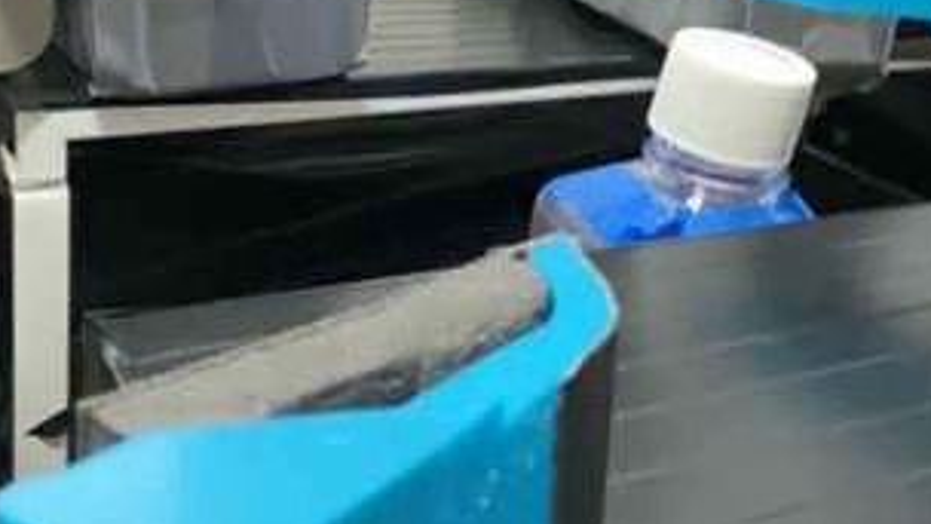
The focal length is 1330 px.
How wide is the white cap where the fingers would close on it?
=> It's about 0.037 meters across.
